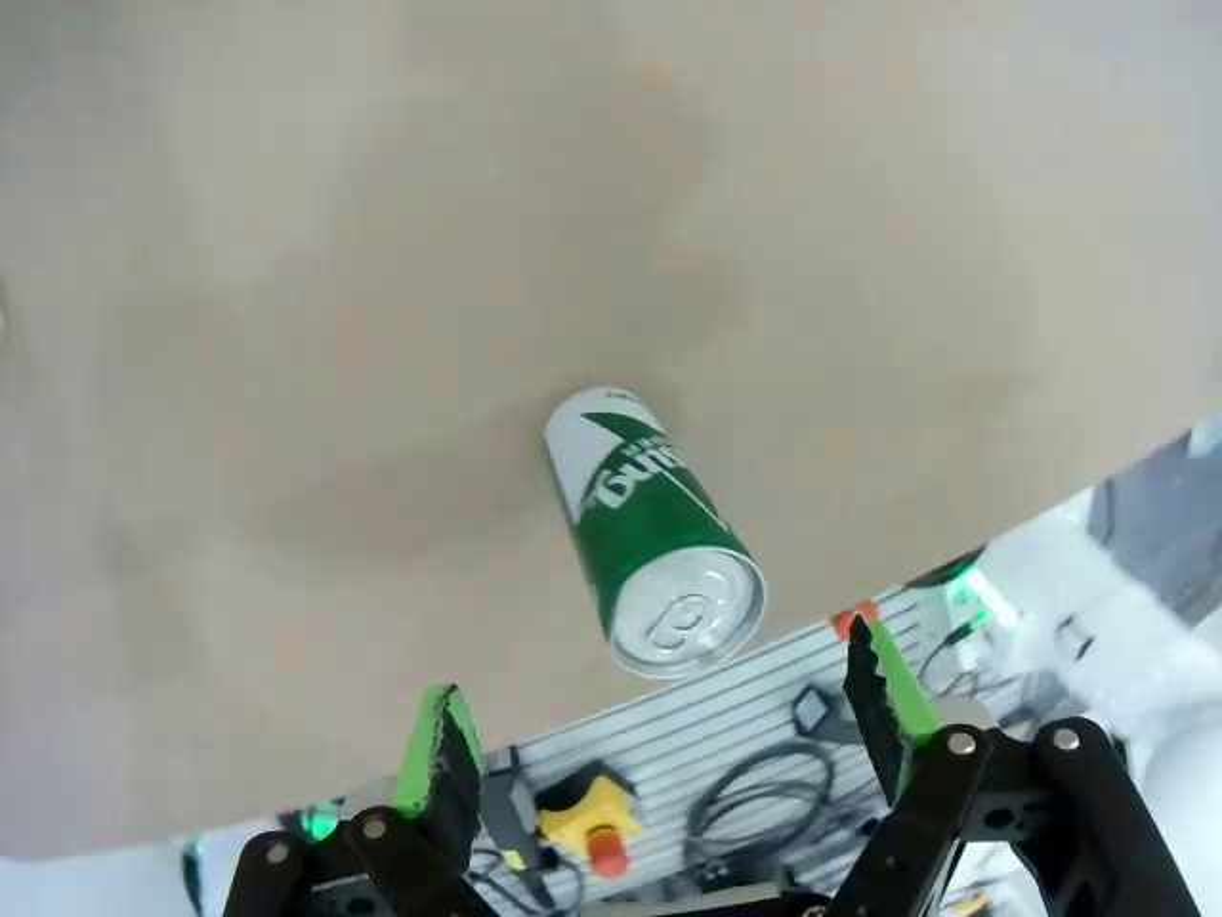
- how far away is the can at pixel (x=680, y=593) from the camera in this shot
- Approximately 20.0 cm
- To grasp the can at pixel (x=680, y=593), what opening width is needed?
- Approximately 4.6 cm
